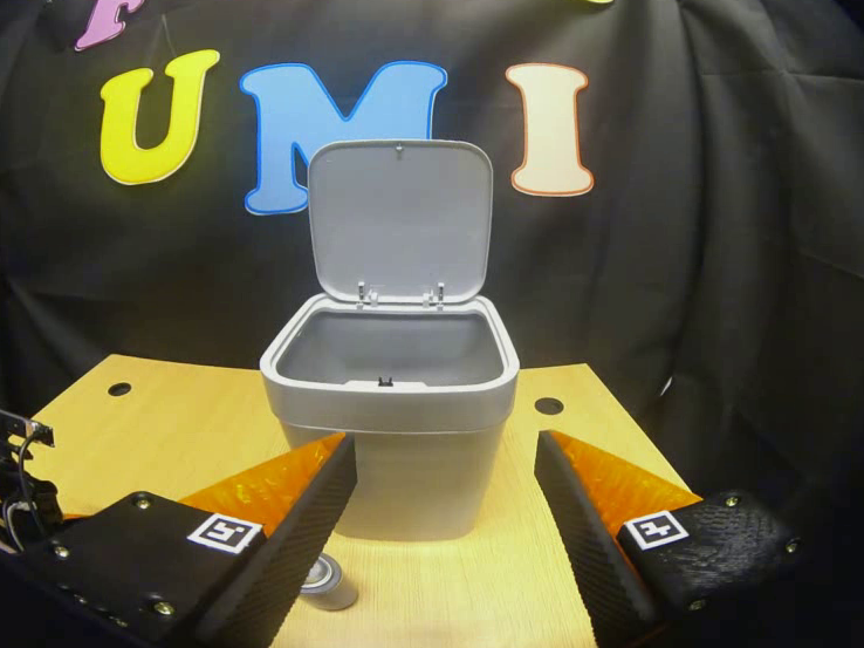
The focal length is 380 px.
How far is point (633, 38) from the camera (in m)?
0.635
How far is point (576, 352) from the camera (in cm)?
84.4
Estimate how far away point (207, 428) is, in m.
0.476
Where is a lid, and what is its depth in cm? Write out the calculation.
Location: (397, 192)
Opposite edges: (310, 221), (489, 221)
Apparent size = 489 - 310 = 179 px
Physical size: about 19.7 cm
Distance from the camera = focal length * physical size / apparent size = 380 * 19.7 / 179 = 41.8 cm
